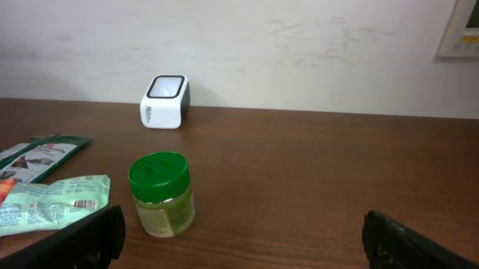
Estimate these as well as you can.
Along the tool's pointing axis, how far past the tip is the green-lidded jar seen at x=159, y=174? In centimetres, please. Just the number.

14.7

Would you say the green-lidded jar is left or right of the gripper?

left

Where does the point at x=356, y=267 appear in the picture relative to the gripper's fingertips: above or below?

below

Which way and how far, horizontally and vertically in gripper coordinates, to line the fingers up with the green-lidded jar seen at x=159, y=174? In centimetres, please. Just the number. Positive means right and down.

(-8.5, 7.7)

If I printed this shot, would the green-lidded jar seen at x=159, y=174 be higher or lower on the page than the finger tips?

higher

